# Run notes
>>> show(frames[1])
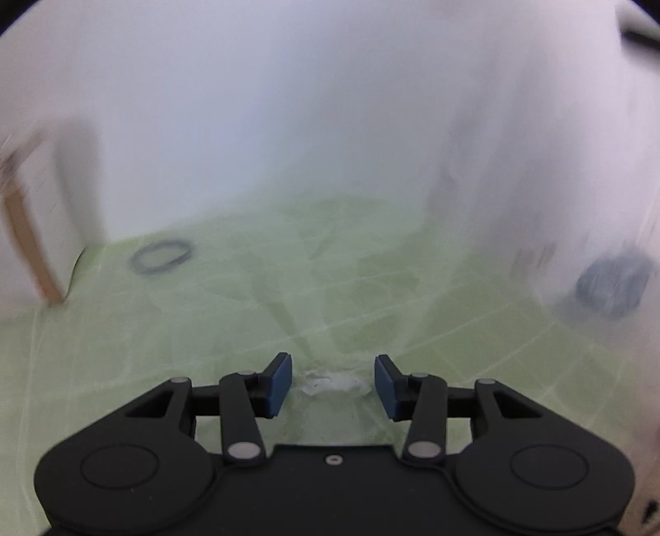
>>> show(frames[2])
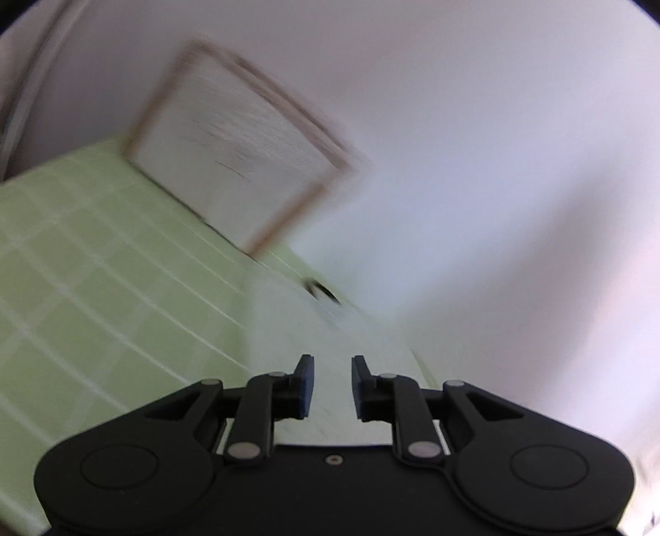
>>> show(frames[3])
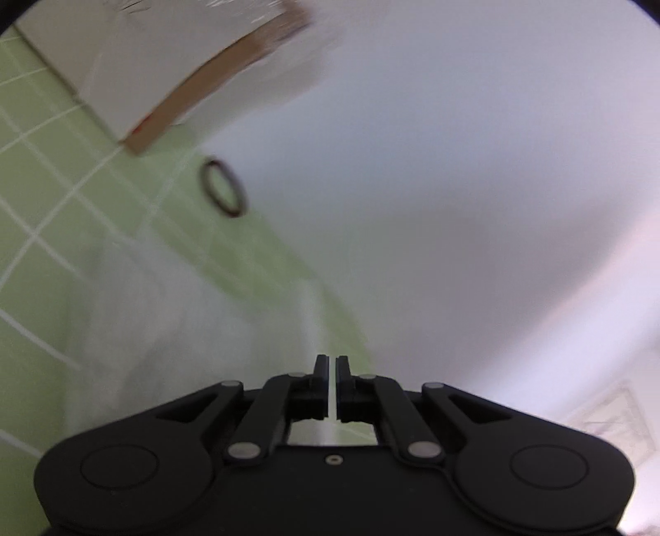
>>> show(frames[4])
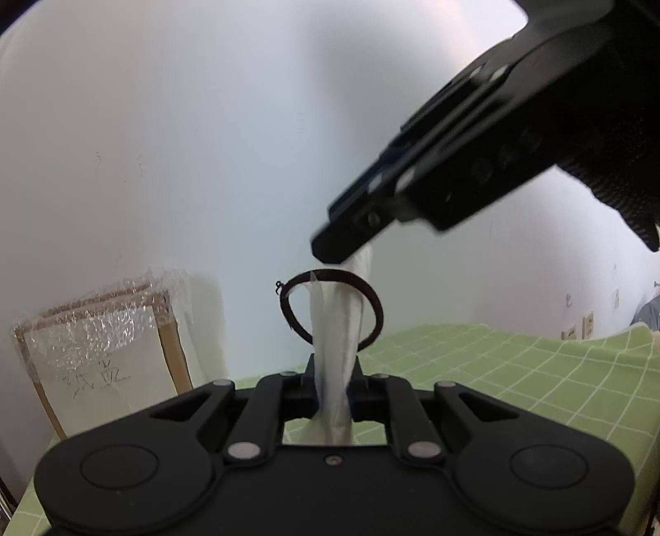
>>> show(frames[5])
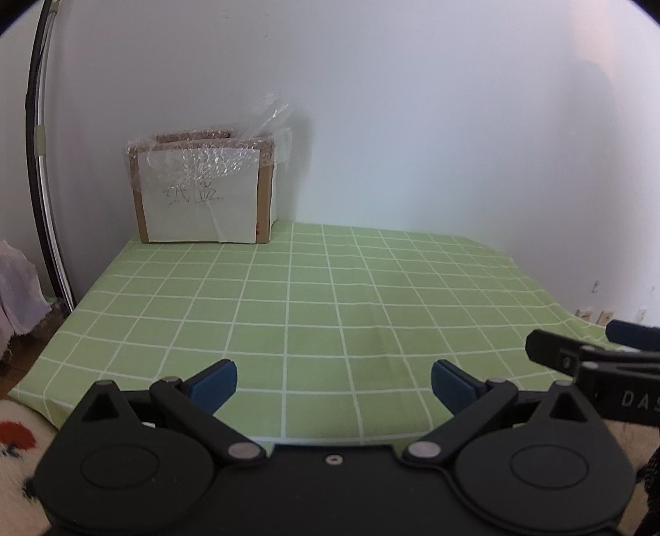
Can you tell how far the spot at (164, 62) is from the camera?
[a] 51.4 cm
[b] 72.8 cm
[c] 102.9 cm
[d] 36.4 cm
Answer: d
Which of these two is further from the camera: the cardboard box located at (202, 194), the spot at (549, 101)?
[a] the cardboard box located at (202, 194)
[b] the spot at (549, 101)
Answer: b
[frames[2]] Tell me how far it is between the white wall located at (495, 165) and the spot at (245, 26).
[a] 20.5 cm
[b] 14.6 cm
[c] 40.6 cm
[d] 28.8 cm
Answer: c
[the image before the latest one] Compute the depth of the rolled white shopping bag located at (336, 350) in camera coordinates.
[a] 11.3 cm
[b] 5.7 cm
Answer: a
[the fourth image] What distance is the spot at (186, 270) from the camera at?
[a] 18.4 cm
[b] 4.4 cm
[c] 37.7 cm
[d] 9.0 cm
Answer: c
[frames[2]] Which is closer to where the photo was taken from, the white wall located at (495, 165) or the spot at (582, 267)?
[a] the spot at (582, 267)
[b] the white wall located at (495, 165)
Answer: b
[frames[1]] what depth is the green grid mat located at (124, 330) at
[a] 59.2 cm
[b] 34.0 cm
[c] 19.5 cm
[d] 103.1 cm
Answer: c
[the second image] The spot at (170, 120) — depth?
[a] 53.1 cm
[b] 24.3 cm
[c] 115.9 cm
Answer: b
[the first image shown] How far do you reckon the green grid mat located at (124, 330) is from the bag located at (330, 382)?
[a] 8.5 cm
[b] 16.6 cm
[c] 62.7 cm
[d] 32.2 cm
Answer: b
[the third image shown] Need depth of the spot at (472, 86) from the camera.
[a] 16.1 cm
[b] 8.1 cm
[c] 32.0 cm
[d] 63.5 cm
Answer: c
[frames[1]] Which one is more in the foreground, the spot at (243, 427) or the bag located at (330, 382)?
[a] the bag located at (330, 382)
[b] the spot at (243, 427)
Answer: b
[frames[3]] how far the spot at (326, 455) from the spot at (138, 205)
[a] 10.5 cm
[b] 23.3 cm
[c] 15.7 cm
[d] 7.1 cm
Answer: b
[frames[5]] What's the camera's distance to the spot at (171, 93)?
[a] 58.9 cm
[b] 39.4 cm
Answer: b
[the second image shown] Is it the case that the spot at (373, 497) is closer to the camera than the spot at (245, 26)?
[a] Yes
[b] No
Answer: a
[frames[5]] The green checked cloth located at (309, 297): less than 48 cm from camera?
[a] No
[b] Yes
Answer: b
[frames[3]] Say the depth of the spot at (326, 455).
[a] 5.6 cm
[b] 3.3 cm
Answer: a
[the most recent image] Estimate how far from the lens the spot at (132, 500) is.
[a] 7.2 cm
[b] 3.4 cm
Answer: b
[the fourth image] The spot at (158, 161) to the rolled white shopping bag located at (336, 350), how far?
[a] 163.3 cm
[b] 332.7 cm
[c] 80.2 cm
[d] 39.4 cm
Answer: d
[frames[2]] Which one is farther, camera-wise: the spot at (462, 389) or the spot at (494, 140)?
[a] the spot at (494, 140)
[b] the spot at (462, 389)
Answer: a
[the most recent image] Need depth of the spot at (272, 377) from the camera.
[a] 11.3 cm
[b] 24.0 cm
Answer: b
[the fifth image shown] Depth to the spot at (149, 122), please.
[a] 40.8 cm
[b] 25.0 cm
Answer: a
